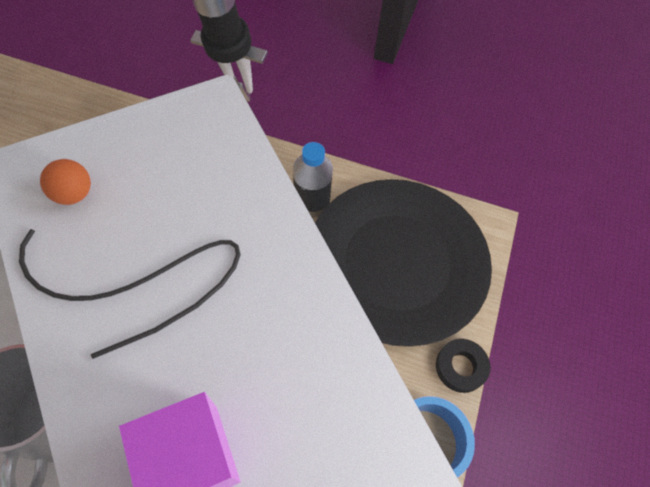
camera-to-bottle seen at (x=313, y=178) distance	70 cm
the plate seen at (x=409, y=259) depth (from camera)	75 cm
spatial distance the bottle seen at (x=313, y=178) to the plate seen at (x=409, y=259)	18 cm
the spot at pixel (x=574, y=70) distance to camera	183 cm
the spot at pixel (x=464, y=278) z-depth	73 cm
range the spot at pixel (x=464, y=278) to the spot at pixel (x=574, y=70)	145 cm
